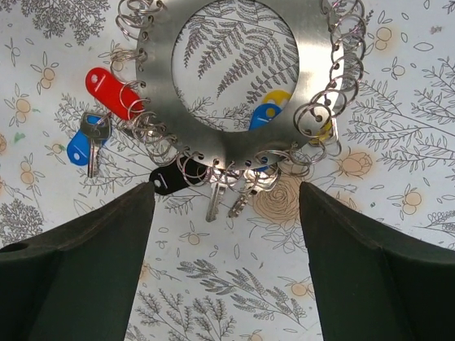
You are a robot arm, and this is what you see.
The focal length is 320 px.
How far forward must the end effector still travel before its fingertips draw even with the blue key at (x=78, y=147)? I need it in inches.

3.2 inches

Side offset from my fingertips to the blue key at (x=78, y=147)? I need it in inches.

left 4.6 inches

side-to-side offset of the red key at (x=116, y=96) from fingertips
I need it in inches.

left 3.2 inches

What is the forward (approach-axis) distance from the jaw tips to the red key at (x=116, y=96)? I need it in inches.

3.8 inches

